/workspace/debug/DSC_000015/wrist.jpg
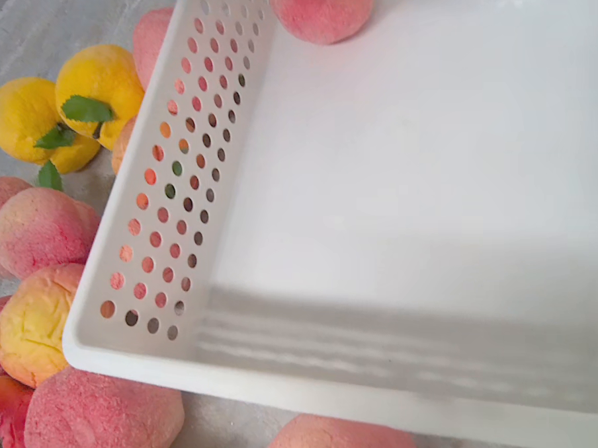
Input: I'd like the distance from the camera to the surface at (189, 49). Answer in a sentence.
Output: It's roughly 30.6 cm from the lens.
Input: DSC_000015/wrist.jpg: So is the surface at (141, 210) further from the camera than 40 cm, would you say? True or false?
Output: False.
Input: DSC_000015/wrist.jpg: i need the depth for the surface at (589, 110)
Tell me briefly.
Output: About 23.3 cm.
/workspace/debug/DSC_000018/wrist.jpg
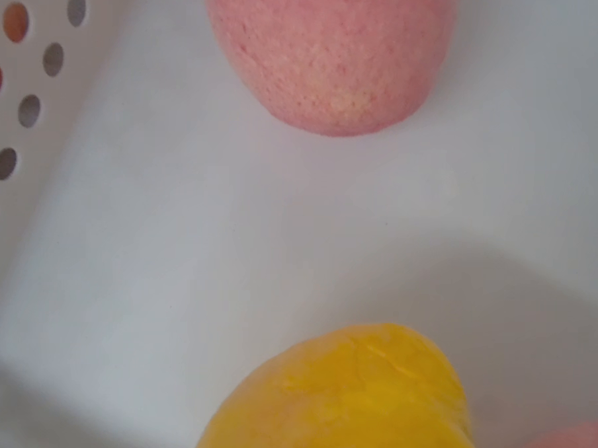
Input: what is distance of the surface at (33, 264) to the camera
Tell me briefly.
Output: About 15.0 cm from the camera.
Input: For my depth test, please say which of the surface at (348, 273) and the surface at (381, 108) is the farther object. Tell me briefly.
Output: Probably the surface at (348, 273).
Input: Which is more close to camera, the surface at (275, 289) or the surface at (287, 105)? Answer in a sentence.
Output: The surface at (287, 105) sits closer.
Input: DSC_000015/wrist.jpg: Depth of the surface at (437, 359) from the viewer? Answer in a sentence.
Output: The surface at (437, 359) sits about 21.8 cm away.
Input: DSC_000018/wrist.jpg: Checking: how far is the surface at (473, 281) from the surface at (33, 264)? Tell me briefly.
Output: Best guess: 14.2 cm.
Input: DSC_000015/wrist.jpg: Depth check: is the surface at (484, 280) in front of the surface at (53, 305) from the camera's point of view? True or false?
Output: True.
